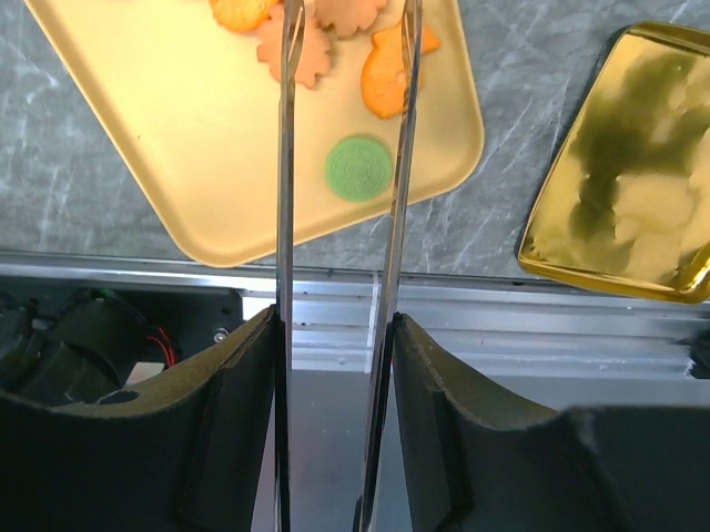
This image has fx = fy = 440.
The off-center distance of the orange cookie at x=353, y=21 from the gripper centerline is 0.3 cm right.
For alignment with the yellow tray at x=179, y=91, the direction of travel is left.
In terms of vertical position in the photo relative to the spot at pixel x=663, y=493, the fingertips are further up.
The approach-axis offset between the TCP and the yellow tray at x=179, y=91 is 17.0 cm.
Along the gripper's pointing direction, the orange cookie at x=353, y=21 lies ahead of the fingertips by 17.9 cm.
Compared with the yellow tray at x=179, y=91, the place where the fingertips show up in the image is lower.
